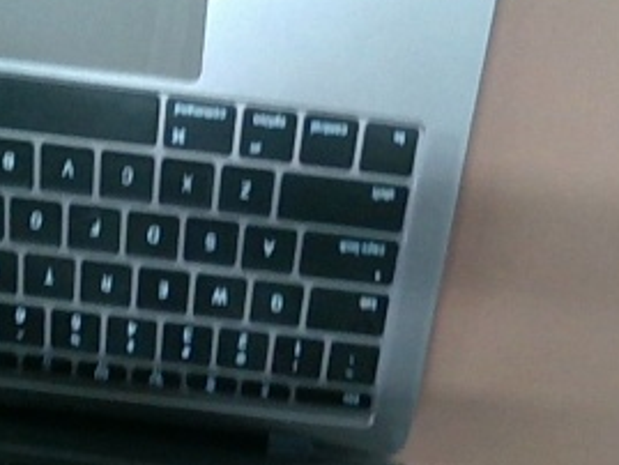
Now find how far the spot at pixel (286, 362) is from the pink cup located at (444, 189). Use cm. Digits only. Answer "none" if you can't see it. none
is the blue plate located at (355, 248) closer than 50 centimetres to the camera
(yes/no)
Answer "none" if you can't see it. none
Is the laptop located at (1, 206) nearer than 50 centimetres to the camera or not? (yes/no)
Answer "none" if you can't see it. Yes
